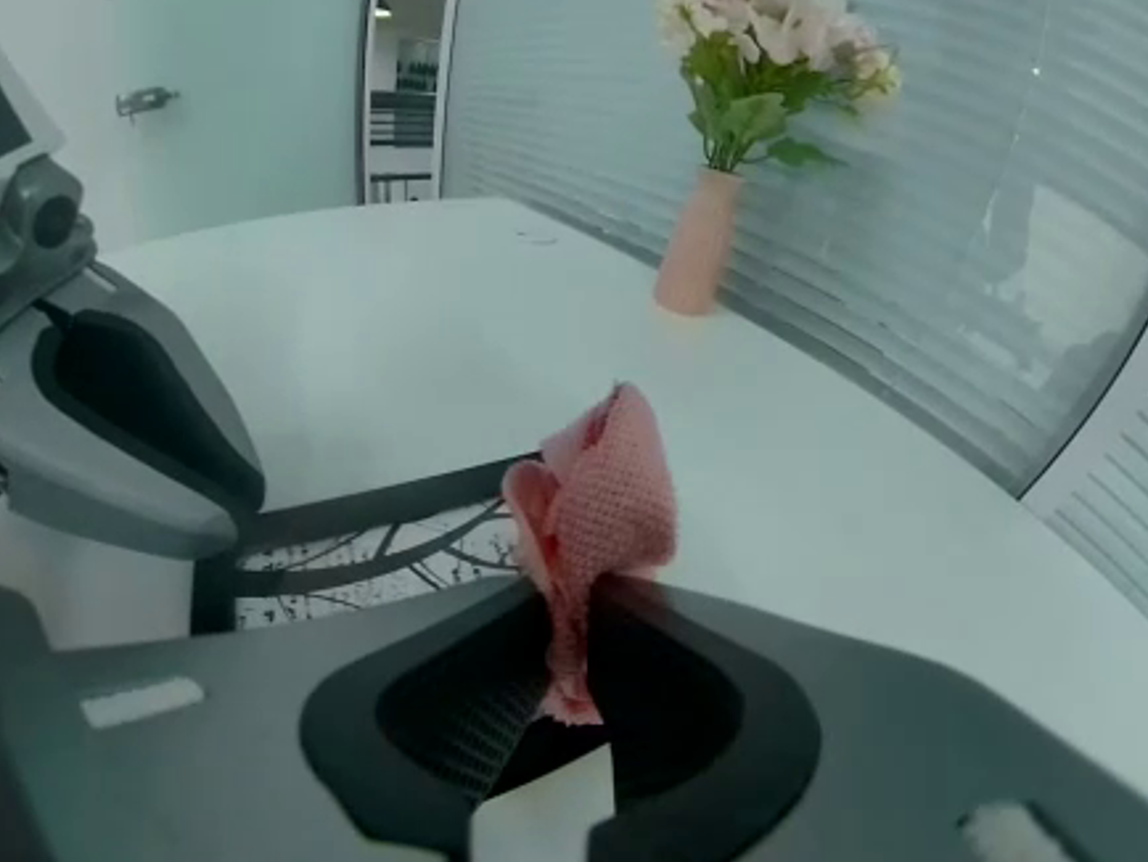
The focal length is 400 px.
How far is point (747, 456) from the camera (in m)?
0.215
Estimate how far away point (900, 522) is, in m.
0.188
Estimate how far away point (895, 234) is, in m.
0.267
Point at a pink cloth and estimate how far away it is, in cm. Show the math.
Position in the image: (599, 506)
Endpoints: (524, 568), (673, 543)
Apparent size = sqrt((673 - 524)**2 + (568 - 543)**2) = 151 px
Physical size ~ 4.2 cm
Distance = focal length * physical size / apparent size = 400 * 4.2 / 151 = 11.1 cm
